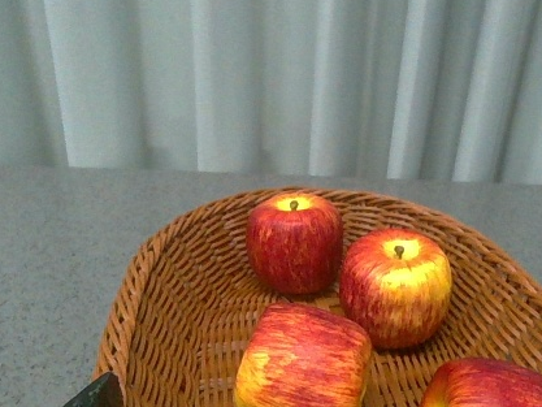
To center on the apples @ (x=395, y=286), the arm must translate right.
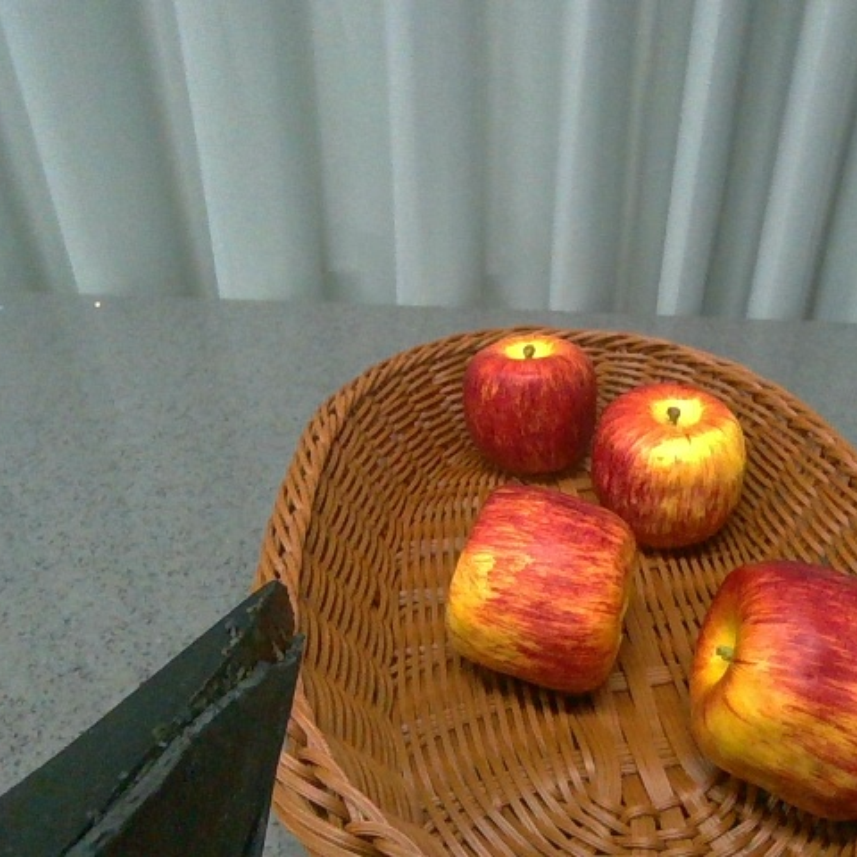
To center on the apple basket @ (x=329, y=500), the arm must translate left.
